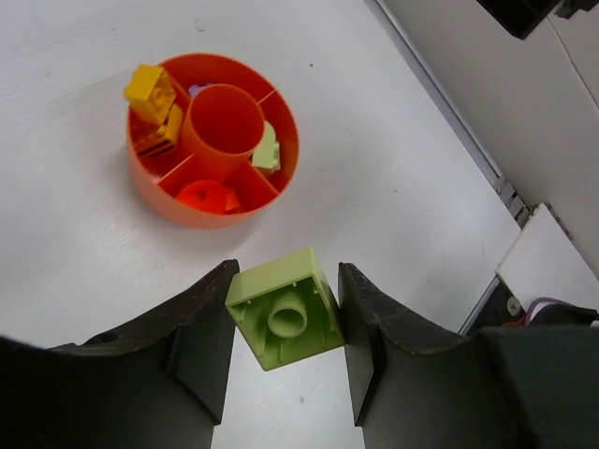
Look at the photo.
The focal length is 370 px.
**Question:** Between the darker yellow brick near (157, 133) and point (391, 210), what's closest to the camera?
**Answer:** the darker yellow brick near (157, 133)

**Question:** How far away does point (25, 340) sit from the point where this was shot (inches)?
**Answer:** 12.0 inches

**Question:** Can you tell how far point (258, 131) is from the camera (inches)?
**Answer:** 12.2 inches

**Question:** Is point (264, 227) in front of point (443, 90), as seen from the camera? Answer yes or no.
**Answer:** yes

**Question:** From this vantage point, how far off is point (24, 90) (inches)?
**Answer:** 13.3 inches

